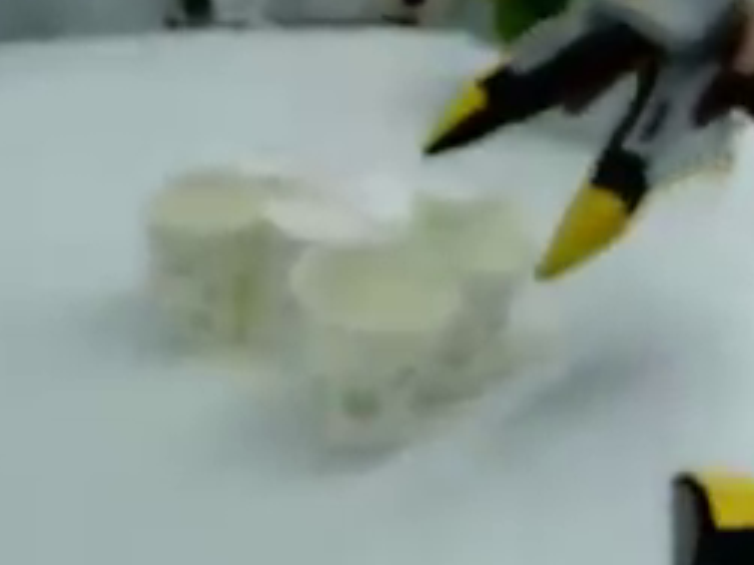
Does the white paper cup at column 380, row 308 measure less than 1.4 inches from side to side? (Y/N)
N
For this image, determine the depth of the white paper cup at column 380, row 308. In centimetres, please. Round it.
27 centimetres
